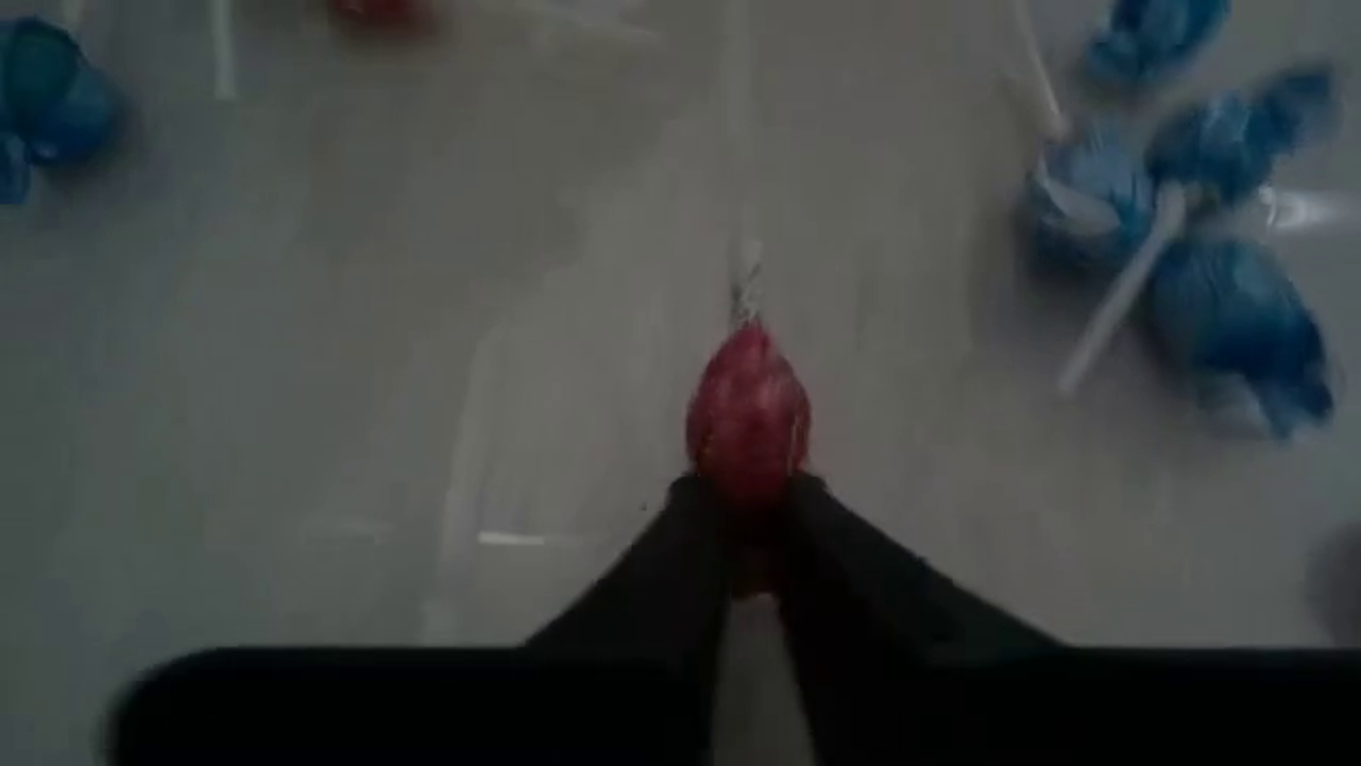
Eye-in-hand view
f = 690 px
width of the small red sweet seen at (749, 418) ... 19 millimetres
